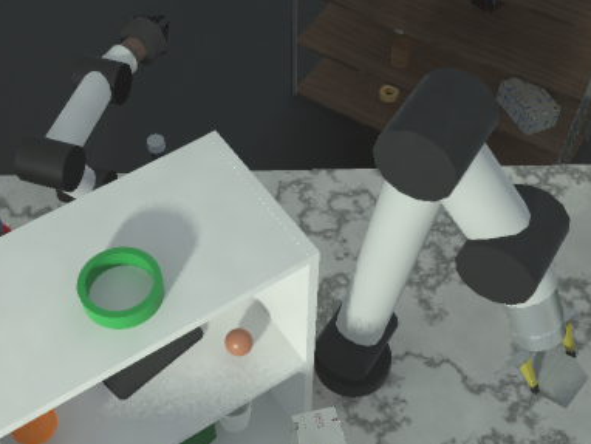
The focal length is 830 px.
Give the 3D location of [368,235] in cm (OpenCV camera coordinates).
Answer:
(9.7, 1.9, 111.1)

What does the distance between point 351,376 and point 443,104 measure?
1.944 ft

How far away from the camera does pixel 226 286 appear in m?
0.925

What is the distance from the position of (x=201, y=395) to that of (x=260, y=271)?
0.893ft

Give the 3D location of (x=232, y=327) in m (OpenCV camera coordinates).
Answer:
(-0.090, 0.151, 1.187)

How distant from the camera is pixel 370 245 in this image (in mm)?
1109

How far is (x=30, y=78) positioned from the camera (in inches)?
108.91

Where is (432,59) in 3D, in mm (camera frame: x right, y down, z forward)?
(398, -471, 2509)

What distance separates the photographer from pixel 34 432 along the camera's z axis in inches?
40.71

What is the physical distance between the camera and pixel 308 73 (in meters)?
2.778

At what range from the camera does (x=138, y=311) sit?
876 millimetres

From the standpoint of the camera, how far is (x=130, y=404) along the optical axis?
43.74 inches

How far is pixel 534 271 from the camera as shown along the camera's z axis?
97.8 centimetres

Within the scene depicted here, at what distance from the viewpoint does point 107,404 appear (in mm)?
1111
